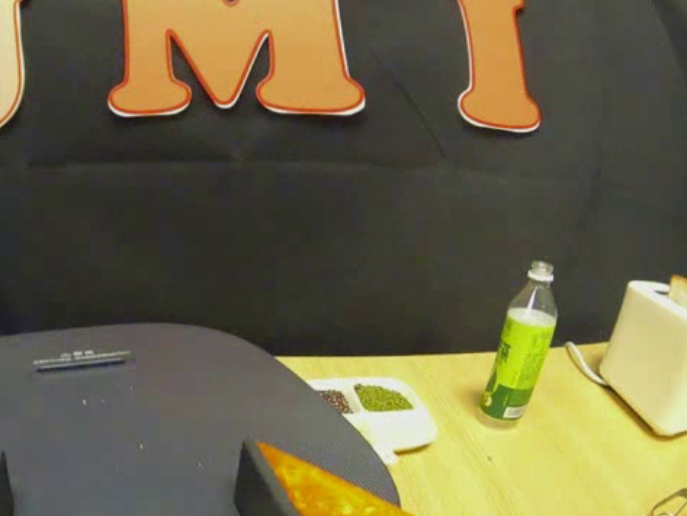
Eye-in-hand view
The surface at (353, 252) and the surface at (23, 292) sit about 55.1 cm from each other.
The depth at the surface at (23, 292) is 63.9 cm.
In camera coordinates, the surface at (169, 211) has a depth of 62.3 cm.
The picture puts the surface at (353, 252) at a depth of 68.8 cm.
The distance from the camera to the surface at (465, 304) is 74.3 cm.
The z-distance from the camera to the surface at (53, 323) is 65.9 cm.
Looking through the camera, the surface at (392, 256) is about 70.1 cm away.
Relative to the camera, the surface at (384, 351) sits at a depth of 74.3 cm.
